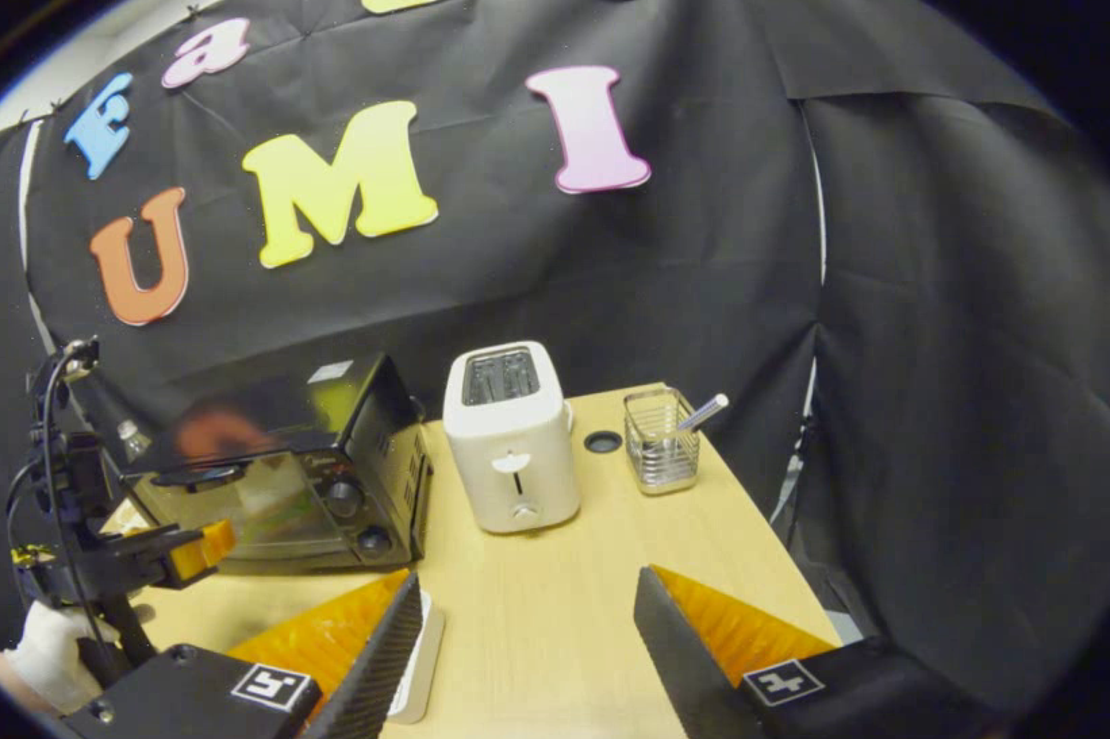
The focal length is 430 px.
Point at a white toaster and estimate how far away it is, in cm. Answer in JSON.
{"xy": [509, 411], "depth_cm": 40.8}
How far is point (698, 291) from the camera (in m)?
0.68
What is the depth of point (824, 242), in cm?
60.6
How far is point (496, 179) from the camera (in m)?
0.61
